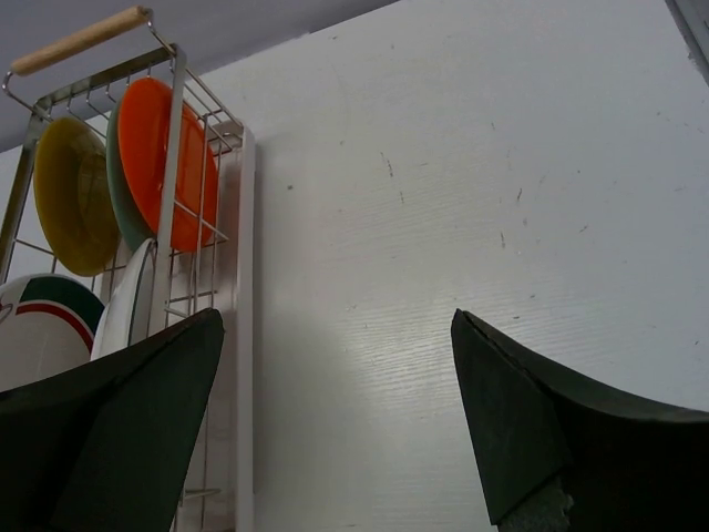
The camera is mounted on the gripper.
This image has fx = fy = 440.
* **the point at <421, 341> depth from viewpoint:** 0.368 m
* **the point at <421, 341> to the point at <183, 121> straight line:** 0.276 m
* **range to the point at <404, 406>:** 0.355 m
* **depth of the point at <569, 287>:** 0.343 m
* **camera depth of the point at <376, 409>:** 0.362 m
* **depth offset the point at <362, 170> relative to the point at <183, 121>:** 0.081 m
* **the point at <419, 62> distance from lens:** 0.471 m
